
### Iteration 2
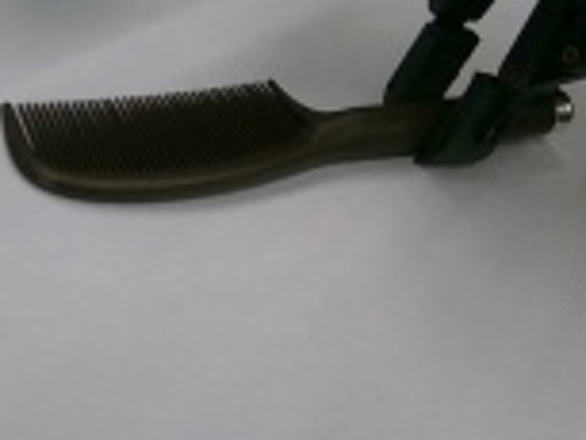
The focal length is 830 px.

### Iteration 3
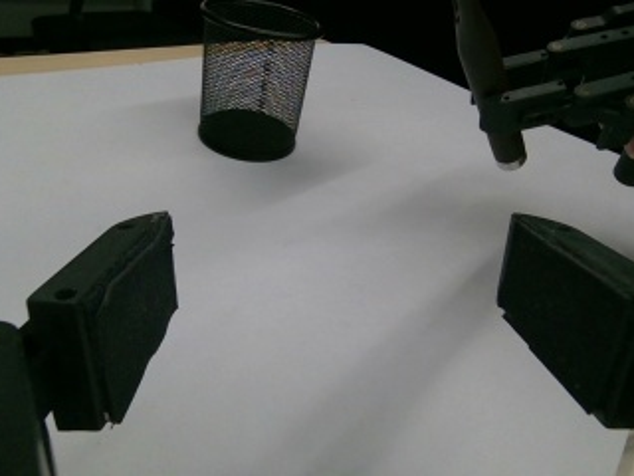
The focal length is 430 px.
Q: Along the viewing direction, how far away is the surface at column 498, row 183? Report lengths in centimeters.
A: 40.6 cm
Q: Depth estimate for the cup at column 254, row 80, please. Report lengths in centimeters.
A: 30.2 cm
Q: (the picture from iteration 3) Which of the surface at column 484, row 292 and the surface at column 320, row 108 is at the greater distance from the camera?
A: the surface at column 320, row 108
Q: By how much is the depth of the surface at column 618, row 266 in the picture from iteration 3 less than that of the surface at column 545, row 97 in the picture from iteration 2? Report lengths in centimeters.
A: 25.2 cm
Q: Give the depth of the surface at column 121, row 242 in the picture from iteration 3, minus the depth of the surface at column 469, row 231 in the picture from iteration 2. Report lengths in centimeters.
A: -22.0 cm
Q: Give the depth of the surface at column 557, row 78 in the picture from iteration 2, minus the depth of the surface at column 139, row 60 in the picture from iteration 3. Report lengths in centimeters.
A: -22.1 cm
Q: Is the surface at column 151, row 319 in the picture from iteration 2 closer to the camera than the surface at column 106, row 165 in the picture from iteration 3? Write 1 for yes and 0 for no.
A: 1
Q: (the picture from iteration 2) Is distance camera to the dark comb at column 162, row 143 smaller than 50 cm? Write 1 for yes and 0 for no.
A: 1
